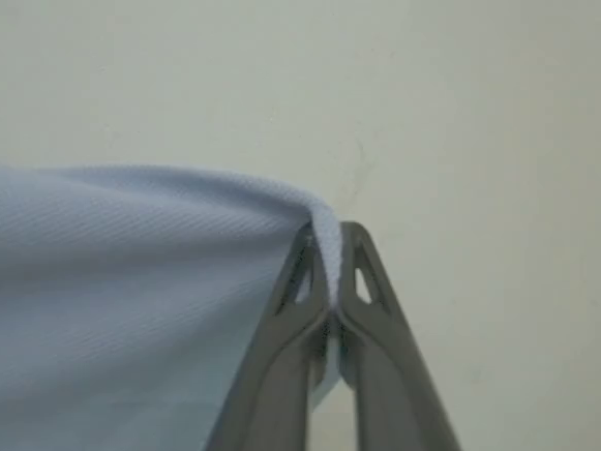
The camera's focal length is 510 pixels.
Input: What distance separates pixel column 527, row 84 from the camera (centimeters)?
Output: Roughly 28.9 cm from the viewpoint.
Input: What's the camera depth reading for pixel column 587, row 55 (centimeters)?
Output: 28.9 cm.
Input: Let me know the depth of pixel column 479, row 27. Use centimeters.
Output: Roughly 28.9 cm from the viewpoint.
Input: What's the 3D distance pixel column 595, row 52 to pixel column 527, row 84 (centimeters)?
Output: About 4.9 cm apart.
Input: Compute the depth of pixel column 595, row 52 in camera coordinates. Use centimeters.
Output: About 28.9 cm from the camera.
